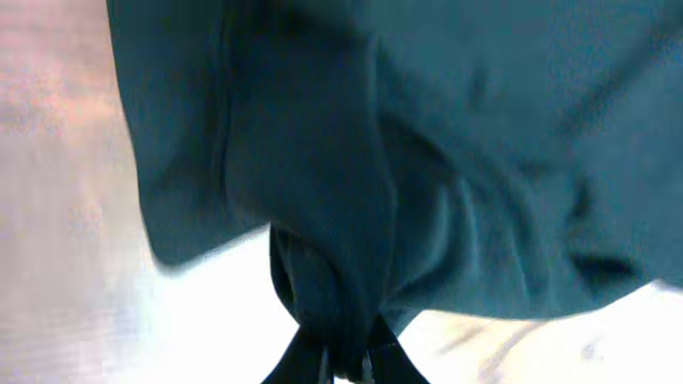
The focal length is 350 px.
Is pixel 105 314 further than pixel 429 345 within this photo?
No

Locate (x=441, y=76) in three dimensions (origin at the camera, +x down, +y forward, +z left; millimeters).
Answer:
(-73, 216, -61)

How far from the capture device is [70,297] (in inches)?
7.88

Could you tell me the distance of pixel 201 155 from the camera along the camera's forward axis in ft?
0.643

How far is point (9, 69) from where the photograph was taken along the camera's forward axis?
0.188m

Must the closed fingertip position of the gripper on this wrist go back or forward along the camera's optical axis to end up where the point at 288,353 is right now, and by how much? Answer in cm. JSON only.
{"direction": "back", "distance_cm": 3.1}

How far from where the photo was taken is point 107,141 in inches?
7.89

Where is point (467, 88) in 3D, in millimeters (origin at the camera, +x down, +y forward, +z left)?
(-68, 223, -80)

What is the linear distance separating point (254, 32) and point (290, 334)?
0.191 meters

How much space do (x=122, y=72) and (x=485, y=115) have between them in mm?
224

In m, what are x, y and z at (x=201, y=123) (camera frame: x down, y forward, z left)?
(-0.040, 0.198, 0.082)

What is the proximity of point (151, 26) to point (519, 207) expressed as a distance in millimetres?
252

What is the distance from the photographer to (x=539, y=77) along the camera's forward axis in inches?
9.18

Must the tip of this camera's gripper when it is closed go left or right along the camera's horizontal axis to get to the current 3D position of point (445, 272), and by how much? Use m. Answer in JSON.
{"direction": "right", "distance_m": 0.062}

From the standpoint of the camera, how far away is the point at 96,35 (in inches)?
7.73

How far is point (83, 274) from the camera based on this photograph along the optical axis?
0.660 feet

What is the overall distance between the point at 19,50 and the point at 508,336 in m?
0.371

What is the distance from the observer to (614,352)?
0.974ft

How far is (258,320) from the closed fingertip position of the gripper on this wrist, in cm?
15.0

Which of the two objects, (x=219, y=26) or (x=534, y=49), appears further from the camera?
(x=534, y=49)

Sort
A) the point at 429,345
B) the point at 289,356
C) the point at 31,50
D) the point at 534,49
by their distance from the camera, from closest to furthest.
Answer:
the point at 289,356 → the point at 31,50 → the point at 534,49 → the point at 429,345

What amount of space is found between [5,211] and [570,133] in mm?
357

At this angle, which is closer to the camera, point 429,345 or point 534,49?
point 534,49

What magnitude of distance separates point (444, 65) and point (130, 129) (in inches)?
7.54

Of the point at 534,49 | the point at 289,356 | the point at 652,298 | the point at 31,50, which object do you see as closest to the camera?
the point at 289,356

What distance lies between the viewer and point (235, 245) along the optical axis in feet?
0.723

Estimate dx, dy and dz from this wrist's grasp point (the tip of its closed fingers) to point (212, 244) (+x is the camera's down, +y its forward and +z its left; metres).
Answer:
(-0.002, 0.114, 0.078)
